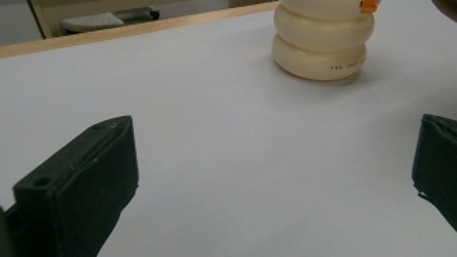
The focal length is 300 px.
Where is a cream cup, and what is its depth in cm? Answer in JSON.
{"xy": [327, 24], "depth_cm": 27.6}
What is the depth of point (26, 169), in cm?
21.3
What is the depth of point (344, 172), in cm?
21.6
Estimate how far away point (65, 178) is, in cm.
6.0
